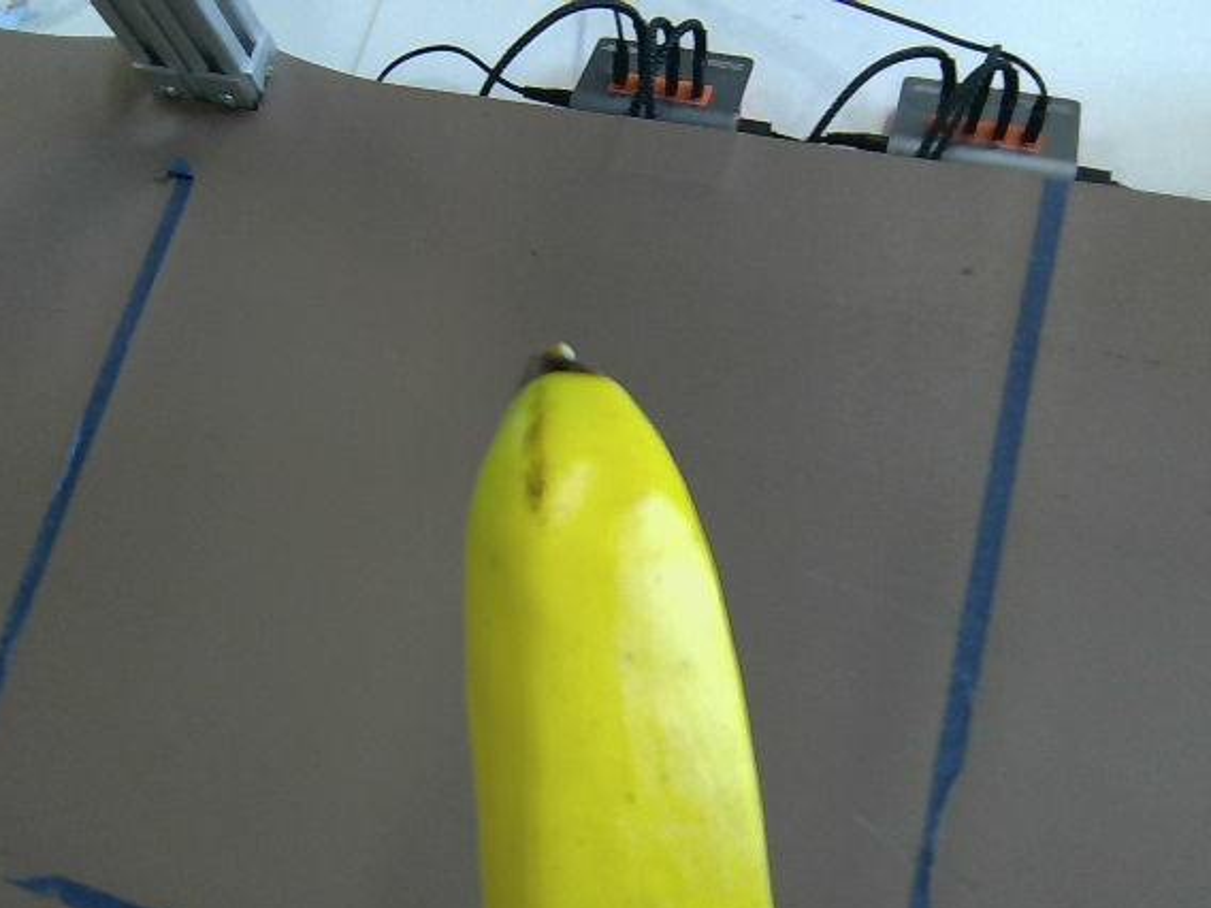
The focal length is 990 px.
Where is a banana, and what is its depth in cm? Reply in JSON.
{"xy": [625, 883], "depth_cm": 10.3}
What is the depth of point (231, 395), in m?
0.459
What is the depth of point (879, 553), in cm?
39.1
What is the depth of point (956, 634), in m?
0.379
